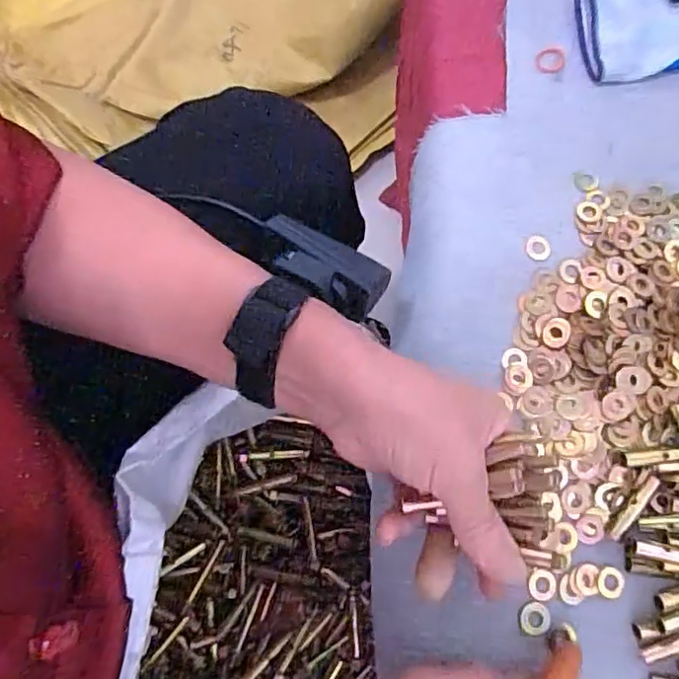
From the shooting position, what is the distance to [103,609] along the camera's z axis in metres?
0.359

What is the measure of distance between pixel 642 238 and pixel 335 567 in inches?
13.23

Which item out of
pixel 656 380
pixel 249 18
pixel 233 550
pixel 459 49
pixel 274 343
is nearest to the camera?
pixel 274 343

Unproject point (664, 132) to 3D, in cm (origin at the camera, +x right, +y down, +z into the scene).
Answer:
(22.5, -14.3, 37.3)

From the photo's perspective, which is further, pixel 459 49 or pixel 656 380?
pixel 459 49

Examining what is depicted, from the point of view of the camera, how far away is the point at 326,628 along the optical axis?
466 mm

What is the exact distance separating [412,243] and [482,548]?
0.198 m

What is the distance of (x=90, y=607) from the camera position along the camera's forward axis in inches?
14.05

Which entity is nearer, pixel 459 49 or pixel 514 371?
pixel 514 371

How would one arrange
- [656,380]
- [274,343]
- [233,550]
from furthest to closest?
[233,550] > [656,380] > [274,343]

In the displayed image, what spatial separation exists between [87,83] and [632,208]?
703 mm

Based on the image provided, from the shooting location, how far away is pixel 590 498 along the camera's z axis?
0.337m

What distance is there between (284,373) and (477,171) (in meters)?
0.188

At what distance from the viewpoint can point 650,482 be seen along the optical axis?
0.329 meters

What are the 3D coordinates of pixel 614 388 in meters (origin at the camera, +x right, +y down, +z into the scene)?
(0.166, 0.028, 0.336)

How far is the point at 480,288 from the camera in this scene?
1.193 ft

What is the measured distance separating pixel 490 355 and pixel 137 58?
0.677 metres

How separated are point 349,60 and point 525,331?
528 mm

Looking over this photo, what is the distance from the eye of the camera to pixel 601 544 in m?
0.333

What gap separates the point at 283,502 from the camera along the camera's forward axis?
19.67 inches

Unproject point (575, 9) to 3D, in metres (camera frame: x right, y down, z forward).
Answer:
(0.166, -0.232, 0.383)

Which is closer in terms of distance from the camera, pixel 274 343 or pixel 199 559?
pixel 274 343

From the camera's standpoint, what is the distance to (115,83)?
2.619 feet
